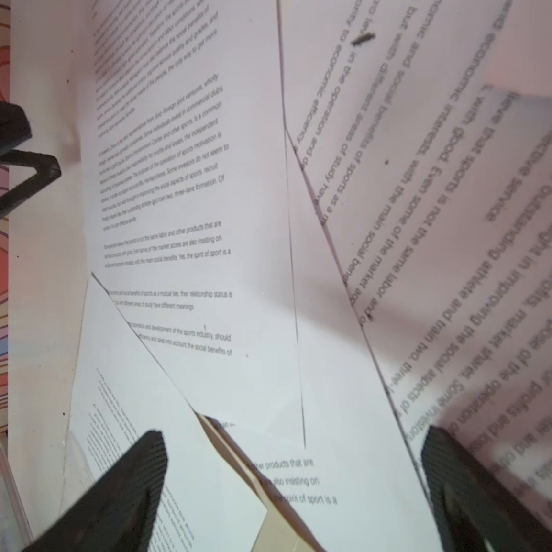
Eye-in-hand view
[request] What is the projected distance from the fingertips to the sheet at (545, 236) along the approach direction in centimetres?
[reply] 1.0 cm
[request] For a straight-on approach to the sheet at (545, 236), what lateral and vertical repositioning does the gripper need first in centimetres?
[reply] right 6.2 cm and up 5.8 cm
